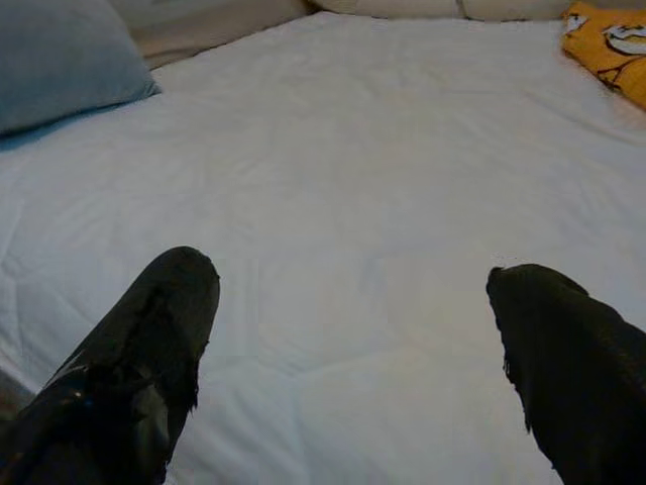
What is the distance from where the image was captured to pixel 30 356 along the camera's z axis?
0.396 metres

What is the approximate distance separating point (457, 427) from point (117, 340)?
0.871ft

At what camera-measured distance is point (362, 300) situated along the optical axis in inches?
13.78

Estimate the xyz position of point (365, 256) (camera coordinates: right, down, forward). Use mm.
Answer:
(40, 17, 394)

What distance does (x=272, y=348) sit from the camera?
32.7 cm

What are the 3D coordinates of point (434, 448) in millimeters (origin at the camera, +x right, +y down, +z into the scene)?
(73, 138, 270)

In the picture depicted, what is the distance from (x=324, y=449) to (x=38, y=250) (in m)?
0.369

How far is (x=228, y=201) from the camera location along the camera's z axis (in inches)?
18.83

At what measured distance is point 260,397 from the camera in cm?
31.2

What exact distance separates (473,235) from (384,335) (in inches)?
6.21

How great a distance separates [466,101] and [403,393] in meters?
0.571

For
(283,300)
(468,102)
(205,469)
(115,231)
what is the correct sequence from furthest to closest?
(468,102), (115,231), (283,300), (205,469)

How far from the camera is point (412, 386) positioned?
0.962 ft

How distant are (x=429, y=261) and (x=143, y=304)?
338 millimetres

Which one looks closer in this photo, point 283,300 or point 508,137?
point 283,300

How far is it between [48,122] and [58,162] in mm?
100

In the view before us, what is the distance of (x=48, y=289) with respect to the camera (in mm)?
414

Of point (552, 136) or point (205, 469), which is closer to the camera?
point (205, 469)

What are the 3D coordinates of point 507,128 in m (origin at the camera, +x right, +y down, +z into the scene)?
(0.282, -0.169, 0.628)

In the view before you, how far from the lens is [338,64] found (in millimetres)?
883

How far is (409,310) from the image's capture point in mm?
340

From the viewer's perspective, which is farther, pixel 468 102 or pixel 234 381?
pixel 468 102

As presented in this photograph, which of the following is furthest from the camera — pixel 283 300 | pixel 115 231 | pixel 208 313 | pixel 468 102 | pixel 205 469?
pixel 468 102
